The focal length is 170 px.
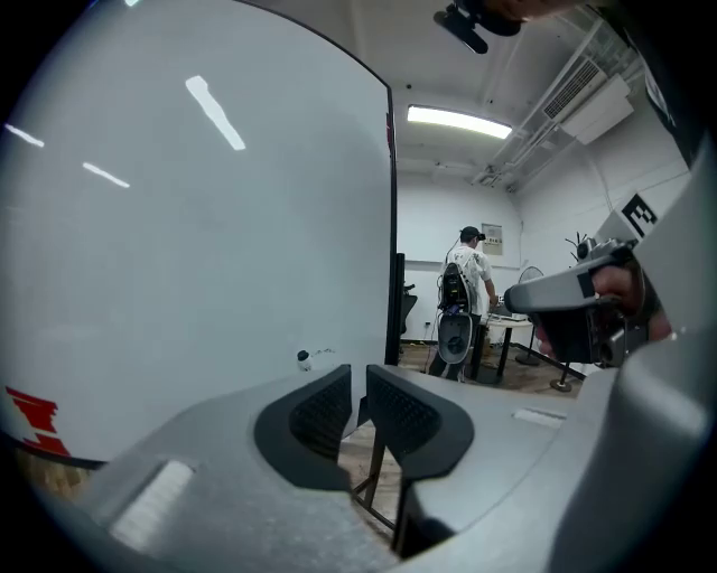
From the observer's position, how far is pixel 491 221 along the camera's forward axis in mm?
2705

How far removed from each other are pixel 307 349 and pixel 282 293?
0.300ft

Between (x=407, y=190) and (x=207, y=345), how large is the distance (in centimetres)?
345.1

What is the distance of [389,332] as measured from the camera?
1.214 feet

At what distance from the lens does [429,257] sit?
9.473ft

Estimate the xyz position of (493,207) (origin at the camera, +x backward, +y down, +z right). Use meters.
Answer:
(-2.679, -1.539, 2.714)

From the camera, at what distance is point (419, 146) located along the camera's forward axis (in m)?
2.305

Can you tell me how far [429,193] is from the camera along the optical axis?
282.2 centimetres

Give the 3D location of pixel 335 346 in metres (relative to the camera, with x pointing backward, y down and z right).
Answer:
(-0.270, 0.104, -0.037)

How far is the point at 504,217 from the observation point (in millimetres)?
2652

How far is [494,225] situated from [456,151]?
1.580m

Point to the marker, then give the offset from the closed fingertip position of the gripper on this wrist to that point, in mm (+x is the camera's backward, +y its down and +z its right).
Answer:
[304,358], offset (-120, 56, -87)

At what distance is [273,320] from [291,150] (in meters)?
0.239

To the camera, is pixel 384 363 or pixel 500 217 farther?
pixel 500 217

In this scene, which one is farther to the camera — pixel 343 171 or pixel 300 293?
pixel 343 171

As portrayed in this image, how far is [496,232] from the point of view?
270.1 cm

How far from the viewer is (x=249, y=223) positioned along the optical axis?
17.3 cm

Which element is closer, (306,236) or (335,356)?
(306,236)

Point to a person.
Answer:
[469,276]
